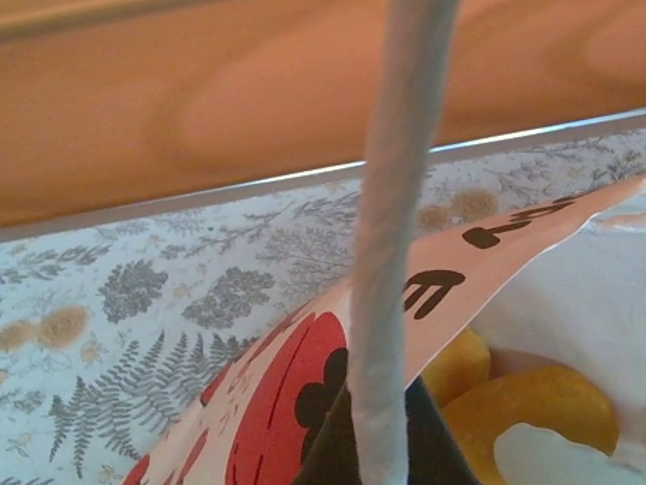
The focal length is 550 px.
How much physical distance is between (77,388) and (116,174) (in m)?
0.218

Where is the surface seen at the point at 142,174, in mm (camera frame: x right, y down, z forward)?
(-179, -68, 562)

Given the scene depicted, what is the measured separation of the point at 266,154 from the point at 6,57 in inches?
9.13

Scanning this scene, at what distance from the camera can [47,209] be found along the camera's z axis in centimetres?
58.5

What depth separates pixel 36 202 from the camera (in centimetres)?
57.8

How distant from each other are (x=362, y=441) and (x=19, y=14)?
484 mm

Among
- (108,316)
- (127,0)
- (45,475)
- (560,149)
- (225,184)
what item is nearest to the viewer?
(45,475)

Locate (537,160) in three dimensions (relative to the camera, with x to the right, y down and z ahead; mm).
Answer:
(201, -76, 496)

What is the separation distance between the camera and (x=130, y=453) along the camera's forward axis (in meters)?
0.388

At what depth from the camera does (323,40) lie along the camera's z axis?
470mm

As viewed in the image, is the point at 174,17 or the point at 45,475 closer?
the point at 45,475

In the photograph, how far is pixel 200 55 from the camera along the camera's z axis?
47.3cm

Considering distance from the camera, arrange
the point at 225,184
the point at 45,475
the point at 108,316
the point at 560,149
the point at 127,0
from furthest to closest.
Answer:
the point at 225,184, the point at 560,149, the point at 108,316, the point at 127,0, the point at 45,475

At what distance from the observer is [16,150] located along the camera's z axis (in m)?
0.531

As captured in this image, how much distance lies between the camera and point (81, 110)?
1.652ft

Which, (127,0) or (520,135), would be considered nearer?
(127,0)

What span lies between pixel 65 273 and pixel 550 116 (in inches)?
19.15

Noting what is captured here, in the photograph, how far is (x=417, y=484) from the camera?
2.34 inches

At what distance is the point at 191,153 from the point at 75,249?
13.7 centimetres

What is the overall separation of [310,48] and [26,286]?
32.3cm

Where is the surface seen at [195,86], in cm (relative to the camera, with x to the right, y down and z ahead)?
(-11.3, -13.9, 49.5)

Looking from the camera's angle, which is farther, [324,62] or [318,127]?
[318,127]

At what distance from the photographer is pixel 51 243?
1.762 ft
